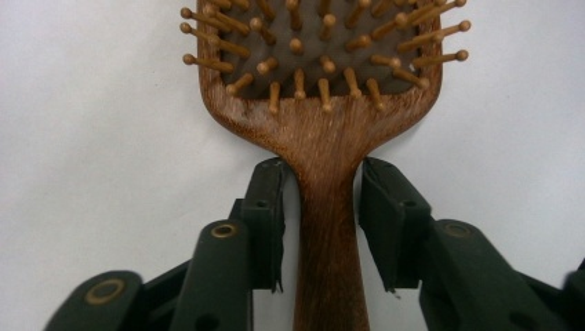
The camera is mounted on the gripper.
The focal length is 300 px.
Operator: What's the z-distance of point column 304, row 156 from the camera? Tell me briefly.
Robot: Maybe 85 millimeters.
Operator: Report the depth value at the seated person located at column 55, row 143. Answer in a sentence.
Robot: This image doesn't seem to have a seated person in it.
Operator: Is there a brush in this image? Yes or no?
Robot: yes
